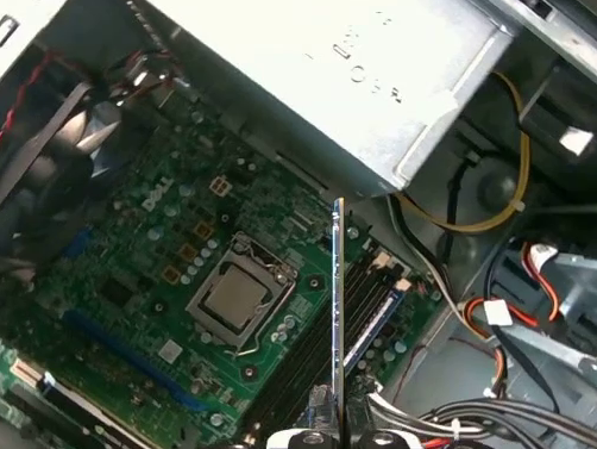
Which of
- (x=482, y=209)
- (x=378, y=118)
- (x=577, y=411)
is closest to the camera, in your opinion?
(x=378, y=118)

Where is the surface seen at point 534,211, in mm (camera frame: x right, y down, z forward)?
(169, -9, 331)

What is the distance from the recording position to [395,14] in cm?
18.3

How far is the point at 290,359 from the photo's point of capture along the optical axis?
320 mm

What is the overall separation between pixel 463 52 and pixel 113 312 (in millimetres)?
266

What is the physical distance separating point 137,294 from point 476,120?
0.262m

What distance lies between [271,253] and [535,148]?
0.614 ft

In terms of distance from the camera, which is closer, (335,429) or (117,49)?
(335,429)

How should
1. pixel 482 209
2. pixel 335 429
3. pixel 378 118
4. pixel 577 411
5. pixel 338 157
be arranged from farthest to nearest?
1. pixel 482 209
2. pixel 577 411
3. pixel 338 157
4. pixel 378 118
5. pixel 335 429

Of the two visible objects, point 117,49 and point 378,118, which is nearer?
point 378,118

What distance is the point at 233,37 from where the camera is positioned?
181 millimetres

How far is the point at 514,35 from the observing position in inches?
7.26

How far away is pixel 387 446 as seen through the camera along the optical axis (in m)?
0.104

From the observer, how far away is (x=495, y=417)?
267 millimetres

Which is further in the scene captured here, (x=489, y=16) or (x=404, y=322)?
(x=404, y=322)

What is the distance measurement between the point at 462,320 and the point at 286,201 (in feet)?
0.472

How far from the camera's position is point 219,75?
0.220 metres

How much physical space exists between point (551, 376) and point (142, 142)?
0.939 ft

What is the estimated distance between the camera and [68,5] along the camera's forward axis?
171mm

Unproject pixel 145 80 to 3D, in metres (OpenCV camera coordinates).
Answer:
(-0.094, -0.089, 0.291)

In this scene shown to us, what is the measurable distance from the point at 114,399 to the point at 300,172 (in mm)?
181

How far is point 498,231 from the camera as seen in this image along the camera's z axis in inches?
13.27

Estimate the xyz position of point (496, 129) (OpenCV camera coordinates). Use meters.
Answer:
(0.134, -0.064, 0.314)
